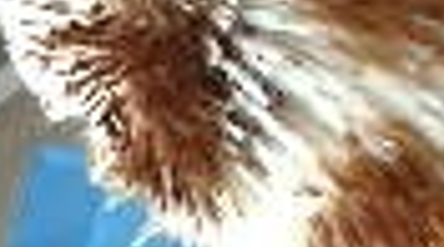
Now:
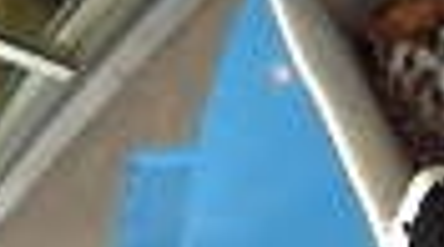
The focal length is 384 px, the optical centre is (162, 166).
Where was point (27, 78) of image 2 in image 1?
out of view
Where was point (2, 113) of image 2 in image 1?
out of view
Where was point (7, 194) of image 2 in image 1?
out of view
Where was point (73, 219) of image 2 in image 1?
out of view
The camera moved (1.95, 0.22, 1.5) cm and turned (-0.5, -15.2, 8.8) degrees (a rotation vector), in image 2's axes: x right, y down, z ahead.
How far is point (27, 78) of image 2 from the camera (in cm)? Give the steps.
Same point in image 1: out of view, so can't triangulate
Depth by eye ≈ 187.9 cm
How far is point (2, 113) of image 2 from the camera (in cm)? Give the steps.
Same point in image 1: out of view, so can't triangulate
Depth by eye ≈ 204.0 cm
